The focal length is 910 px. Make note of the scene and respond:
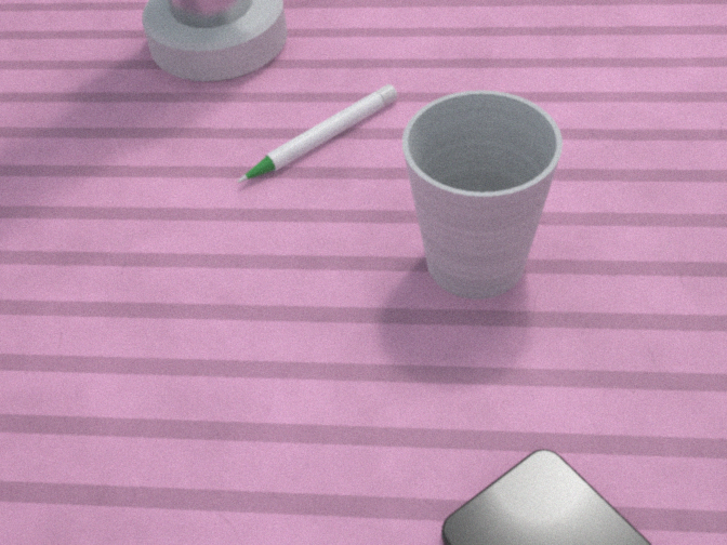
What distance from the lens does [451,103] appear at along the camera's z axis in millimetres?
509

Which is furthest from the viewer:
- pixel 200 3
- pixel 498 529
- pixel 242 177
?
pixel 200 3

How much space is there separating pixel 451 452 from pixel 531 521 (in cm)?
5.7

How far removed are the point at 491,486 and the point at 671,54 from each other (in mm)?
390

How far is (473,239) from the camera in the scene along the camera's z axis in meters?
0.49

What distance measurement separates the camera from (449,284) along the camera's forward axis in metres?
0.53

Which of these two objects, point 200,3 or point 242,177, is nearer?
point 242,177

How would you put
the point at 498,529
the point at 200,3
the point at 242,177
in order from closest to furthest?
1. the point at 498,529
2. the point at 242,177
3. the point at 200,3

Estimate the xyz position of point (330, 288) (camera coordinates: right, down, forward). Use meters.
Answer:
(-0.020, 0.010, 0.550)

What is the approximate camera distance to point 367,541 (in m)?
0.44

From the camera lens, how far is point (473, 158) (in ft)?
1.76

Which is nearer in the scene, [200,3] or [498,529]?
[498,529]

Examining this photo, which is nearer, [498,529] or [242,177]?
[498,529]

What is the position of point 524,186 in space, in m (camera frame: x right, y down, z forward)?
(0.081, -0.043, 0.458)

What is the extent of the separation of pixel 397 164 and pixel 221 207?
0.402 ft

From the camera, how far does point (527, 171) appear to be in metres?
0.52

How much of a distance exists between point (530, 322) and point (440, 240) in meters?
0.07

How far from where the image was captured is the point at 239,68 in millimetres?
682

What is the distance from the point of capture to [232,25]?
2.220 ft

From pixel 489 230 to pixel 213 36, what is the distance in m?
0.30

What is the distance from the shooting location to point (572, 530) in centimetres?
43.2

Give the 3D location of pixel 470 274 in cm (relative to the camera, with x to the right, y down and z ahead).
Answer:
(6.1, 0.1, 51.6)

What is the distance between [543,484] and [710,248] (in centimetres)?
20.0
